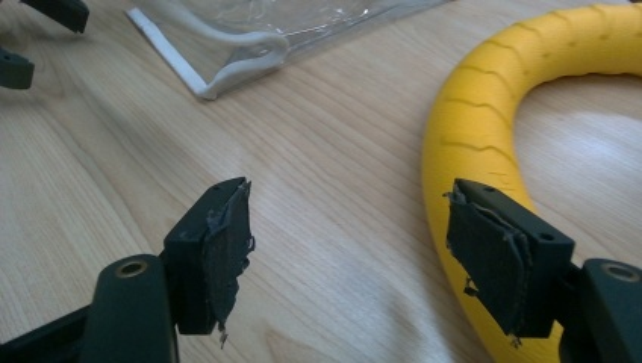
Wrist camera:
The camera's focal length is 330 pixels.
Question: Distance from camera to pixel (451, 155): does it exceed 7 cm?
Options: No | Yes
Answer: Yes

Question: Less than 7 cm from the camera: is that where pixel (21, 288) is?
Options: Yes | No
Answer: No

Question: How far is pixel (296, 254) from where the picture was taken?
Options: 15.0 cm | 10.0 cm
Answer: 15.0 cm

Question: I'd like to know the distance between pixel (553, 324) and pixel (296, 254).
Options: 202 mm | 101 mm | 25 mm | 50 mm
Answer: 101 mm

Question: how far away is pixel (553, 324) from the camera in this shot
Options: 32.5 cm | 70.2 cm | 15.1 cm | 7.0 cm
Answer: 7.0 cm

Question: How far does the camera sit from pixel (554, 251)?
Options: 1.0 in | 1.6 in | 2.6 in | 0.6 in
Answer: 2.6 in

